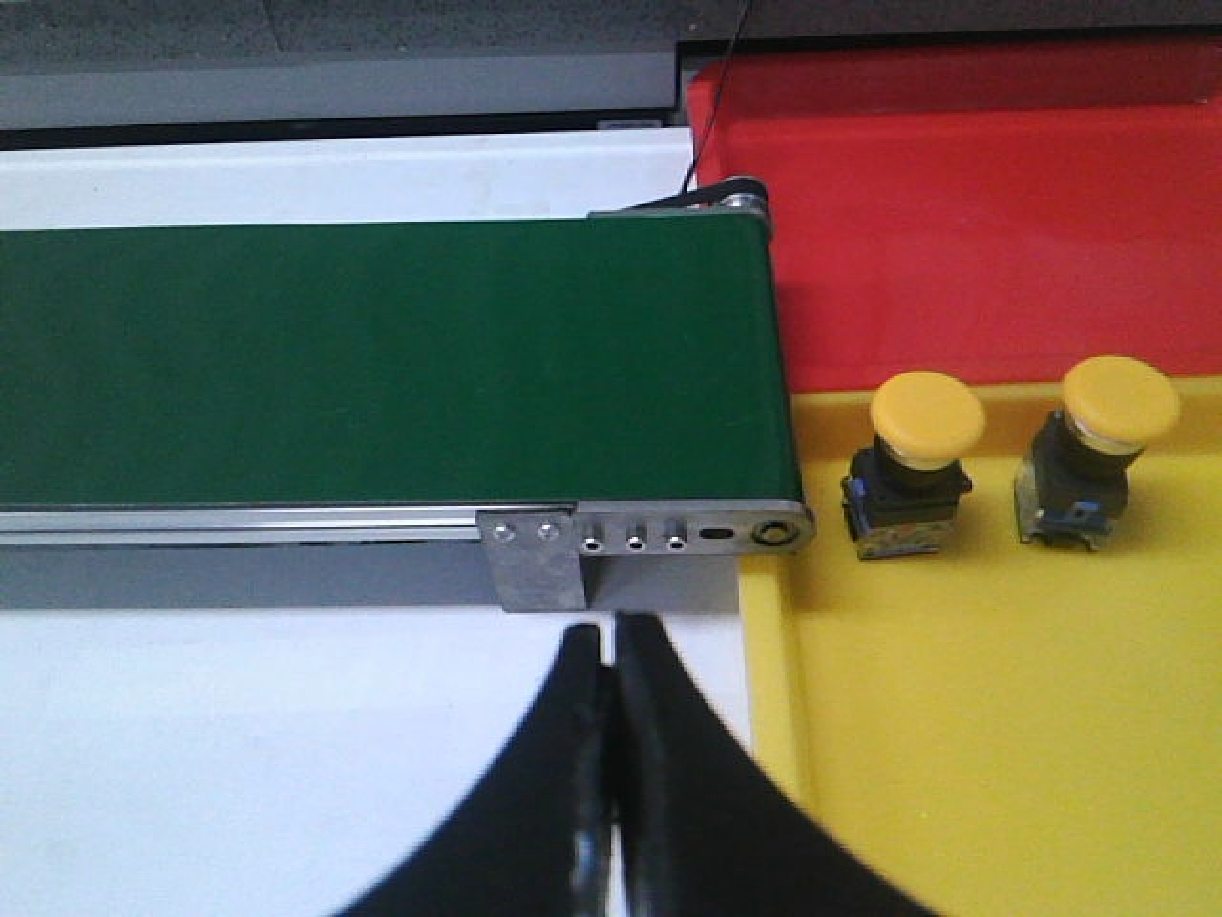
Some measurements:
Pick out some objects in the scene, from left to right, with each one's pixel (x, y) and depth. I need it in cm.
- green conveyor belt: [611, 358]; 35.4 cm
- yellow push button: [928, 419]; 32.0 cm
- yellow bin: [997, 725]; 33.1 cm
- yellow push button: [1116, 402]; 32.3 cm

